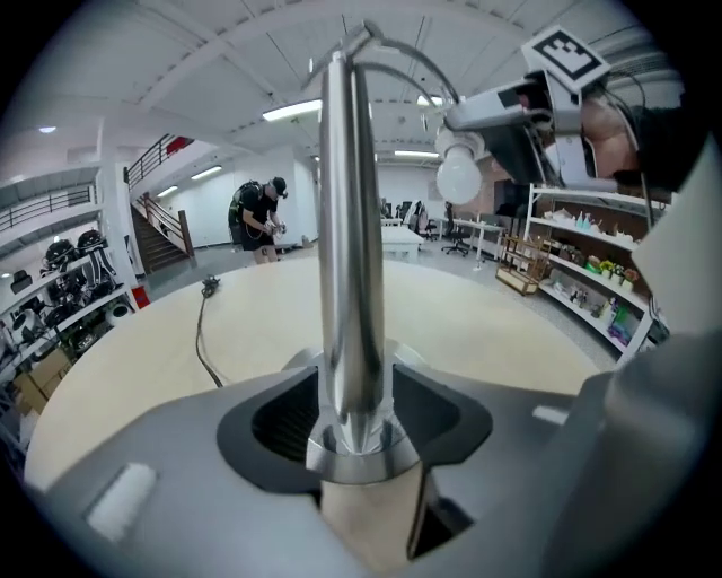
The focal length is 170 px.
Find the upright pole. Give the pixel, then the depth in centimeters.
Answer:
(350, 226), 7.2 centimeters

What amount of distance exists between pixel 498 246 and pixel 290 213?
16.944ft

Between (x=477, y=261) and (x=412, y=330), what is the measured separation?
388.2 cm

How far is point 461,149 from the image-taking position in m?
0.14

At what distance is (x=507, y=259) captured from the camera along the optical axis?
260.5 centimetres

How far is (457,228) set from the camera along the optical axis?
4156 mm

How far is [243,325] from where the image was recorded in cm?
26.4

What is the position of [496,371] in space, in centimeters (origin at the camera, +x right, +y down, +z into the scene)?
(16.8, 10.4, 15.5)

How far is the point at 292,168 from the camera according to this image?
375.5 centimetres

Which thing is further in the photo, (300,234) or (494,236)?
(300,234)

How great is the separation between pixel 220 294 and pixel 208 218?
5.97m

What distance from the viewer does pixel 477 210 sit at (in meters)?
3.90

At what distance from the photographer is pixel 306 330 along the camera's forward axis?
0.844 feet

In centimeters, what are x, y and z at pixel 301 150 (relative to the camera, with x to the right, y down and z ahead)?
(-155.2, -384.3, 399.9)

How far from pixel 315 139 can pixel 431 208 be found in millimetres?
4097

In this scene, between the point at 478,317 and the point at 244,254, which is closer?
the point at 478,317

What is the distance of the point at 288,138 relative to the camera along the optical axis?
3.23 m

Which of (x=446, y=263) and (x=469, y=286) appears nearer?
(x=469, y=286)
